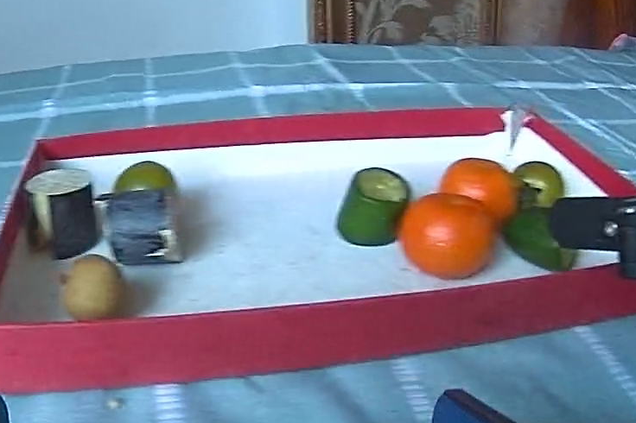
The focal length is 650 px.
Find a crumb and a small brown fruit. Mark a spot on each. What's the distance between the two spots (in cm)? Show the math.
Crumb: pixel (116, 404), depth ≈ 22.4 cm
Small brown fruit: pixel (92, 287), depth ≈ 24.4 cm
Offset across the image ≈ 4.2 cm
Depth offset = 24.4 - 22.4 = 2.0 cm
Distance = sqrt(offset across the image^2 + depth offset^2) = sqrt(4.2^2 + 2.0^2) = 4.7 cm
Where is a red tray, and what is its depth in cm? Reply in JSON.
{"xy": [327, 335], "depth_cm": 22.4}
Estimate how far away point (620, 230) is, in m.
0.15
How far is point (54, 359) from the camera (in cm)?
21.7
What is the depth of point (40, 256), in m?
0.30
